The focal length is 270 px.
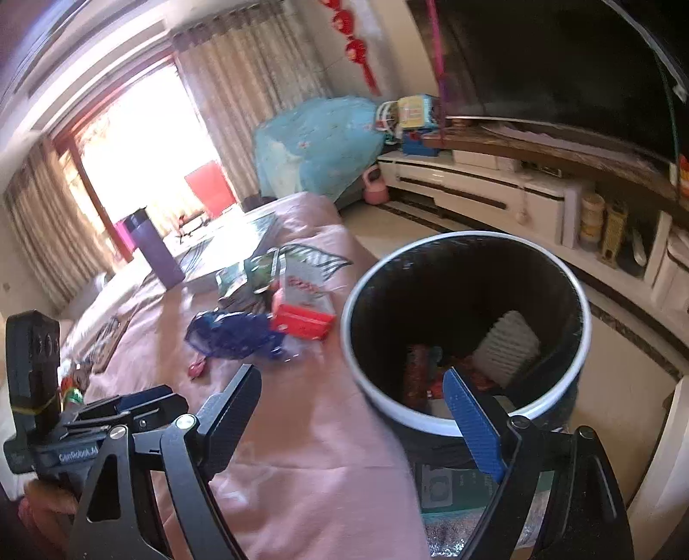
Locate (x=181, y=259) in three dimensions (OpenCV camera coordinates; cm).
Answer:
(-42.4, -9.1, 57.4)

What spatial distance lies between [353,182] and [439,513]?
1557 mm

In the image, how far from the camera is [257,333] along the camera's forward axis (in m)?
0.216

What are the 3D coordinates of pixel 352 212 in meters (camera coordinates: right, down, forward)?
(0.019, -0.509, 1.562)

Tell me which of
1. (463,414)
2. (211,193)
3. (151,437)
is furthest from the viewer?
(211,193)

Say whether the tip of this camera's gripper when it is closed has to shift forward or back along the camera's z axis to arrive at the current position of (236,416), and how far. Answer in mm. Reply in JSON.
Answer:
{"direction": "back", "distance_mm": 45}

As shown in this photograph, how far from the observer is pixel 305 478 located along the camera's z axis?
0.445 feet

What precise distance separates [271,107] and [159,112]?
1.213 meters

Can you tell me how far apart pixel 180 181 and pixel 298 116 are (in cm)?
169.3

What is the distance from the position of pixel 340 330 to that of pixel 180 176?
302.2cm

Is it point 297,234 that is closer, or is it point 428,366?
point 428,366

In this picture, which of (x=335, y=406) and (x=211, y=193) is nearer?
(x=335, y=406)

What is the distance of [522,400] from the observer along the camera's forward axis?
0.585ft

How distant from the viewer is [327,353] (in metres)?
0.208

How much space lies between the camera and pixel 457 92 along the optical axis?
853 millimetres

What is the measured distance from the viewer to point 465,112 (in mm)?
893

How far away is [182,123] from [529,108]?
9.040 feet

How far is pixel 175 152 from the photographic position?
1.991 metres

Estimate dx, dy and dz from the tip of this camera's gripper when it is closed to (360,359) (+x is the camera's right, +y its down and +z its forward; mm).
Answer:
(7, 9, 57)

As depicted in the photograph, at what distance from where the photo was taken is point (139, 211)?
391mm

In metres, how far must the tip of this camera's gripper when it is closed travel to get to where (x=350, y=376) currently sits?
0.058

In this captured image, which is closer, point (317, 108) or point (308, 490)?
point (308, 490)

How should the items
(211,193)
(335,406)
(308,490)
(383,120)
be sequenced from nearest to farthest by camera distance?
(308,490) → (335,406) → (383,120) → (211,193)

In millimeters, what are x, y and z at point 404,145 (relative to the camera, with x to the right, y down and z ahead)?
(295, -794, 1224)

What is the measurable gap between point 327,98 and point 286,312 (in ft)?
7.778

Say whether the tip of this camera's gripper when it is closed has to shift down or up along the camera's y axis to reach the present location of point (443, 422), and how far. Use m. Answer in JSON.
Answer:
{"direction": "down", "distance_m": 0.031}

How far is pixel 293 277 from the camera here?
0.235 metres
